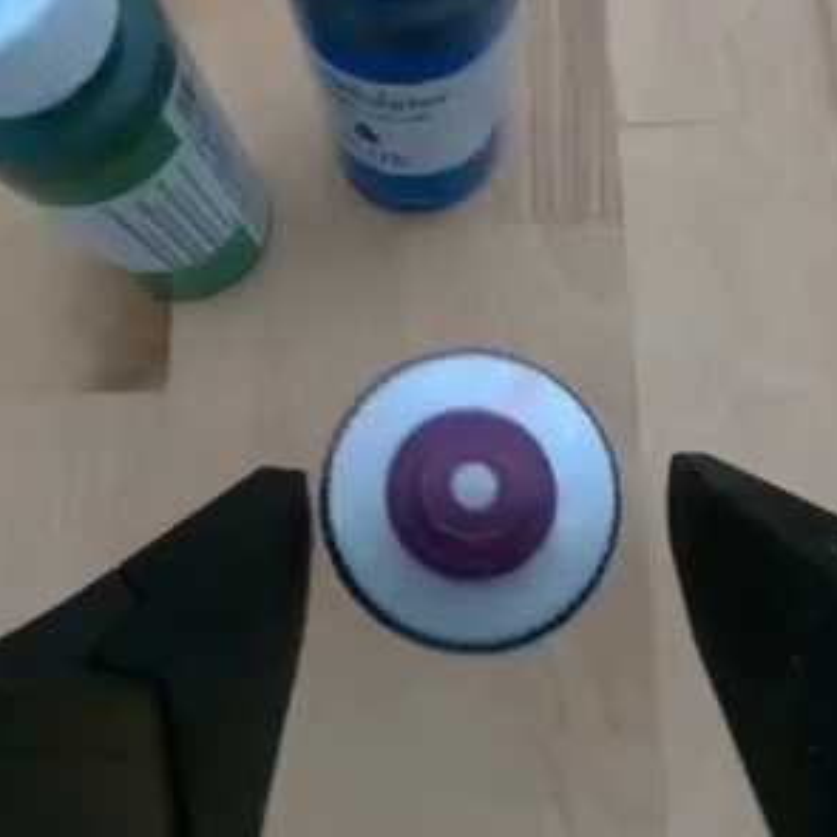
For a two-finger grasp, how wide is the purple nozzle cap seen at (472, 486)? 0.6 inches
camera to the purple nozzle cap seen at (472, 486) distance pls 3.1 inches
